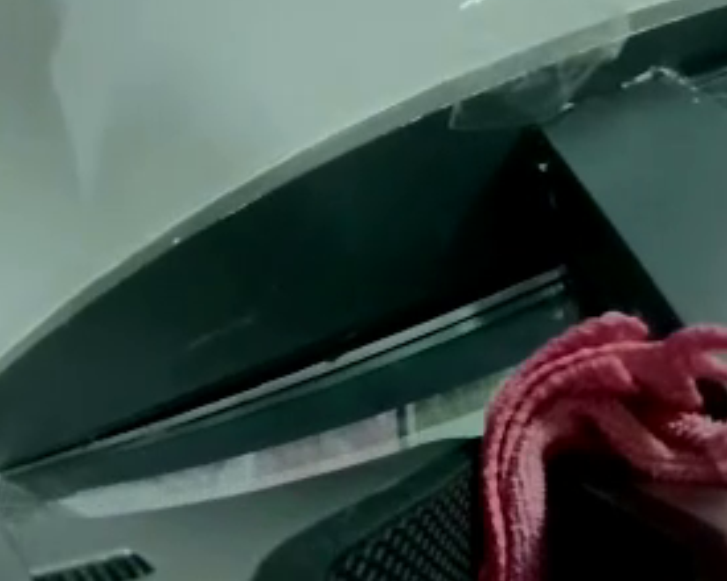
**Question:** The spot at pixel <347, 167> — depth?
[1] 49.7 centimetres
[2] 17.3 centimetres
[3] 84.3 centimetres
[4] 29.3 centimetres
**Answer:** [2] 17.3 centimetres

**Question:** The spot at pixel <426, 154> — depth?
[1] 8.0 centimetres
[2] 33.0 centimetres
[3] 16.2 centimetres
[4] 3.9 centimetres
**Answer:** [3] 16.2 centimetres

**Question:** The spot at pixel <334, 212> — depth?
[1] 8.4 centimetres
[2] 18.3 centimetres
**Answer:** [2] 18.3 centimetres

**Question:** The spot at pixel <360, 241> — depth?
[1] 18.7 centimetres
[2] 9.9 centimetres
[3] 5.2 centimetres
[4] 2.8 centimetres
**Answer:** [1] 18.7 centimetres

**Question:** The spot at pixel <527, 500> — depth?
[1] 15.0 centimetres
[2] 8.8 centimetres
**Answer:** [2] 8.8 centimetres

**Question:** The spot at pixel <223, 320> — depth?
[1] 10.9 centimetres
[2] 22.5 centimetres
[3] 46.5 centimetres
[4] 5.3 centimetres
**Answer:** [2] 22.5 centimetres

